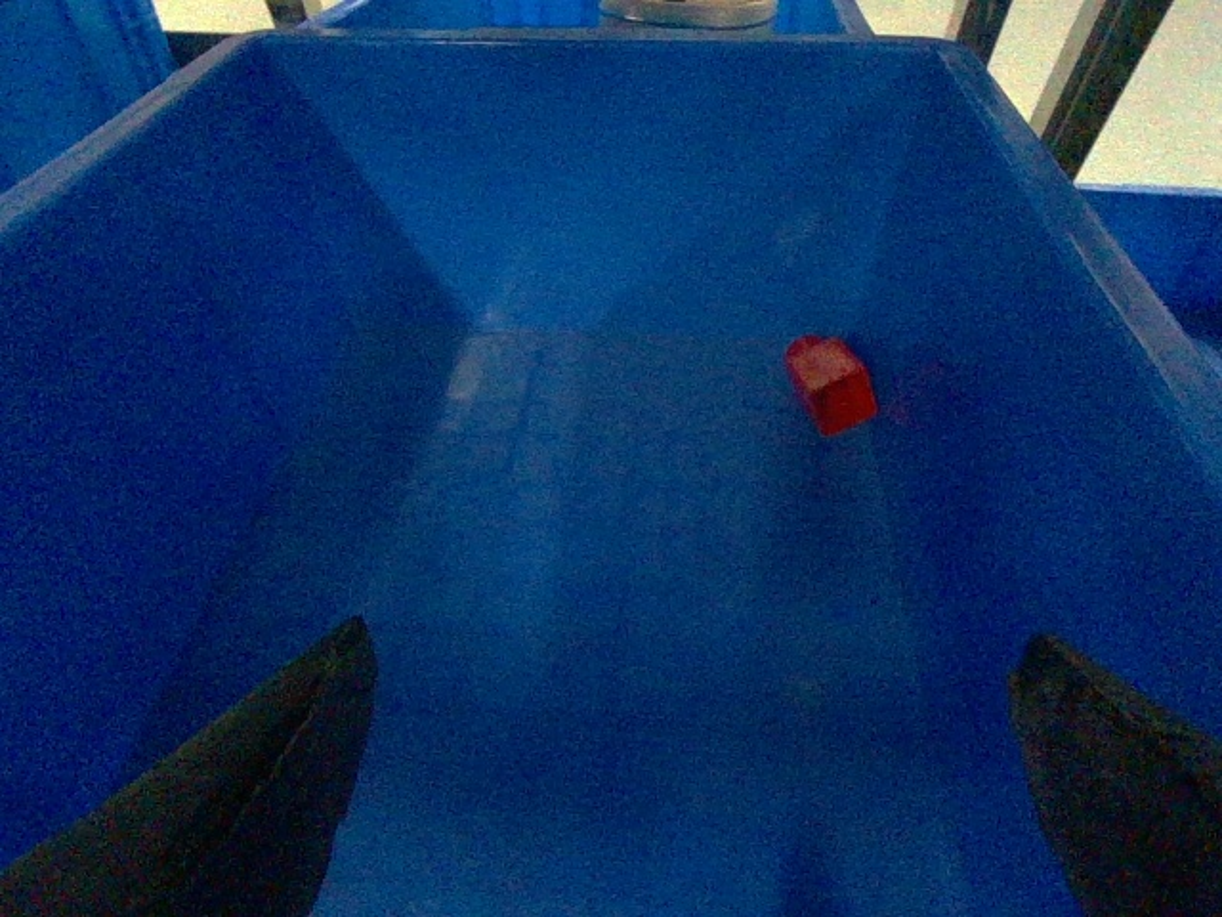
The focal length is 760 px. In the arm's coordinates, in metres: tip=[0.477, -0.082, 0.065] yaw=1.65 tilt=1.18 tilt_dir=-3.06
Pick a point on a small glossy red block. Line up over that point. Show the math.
Small glossy red block: at (831, 383)
Where the gripper would land: (656, 892)
Gap right in the image ≈ 0.093 m
Gap up in the image ≈ 0.239 m
Image right, in the arm's axes = (cos(yaw), sin(yaw)) = (cos(1.65), sin(1.65)) = (-0.079, 0.997)
Image up, in the arm's axes = (-sin(yaw), cos(yaw)) = (-0.997, -0.079)
Move = gap right * image right + gap up * image up = 0.093 * (-0.079, 0.997) + 0.239 * (-0.997, -0.079) = (-0.246, 0.074) m
Target = tip + move = (0.477, -0.082) + (-0.246, 0.074) = (0.231, -0.008) m
Length of the move = sqrt((-0.246)^2 + 0.074^2) = 0.257 m
Already lined up (within 0.02 m)? 0.257 >= 0.02, so no
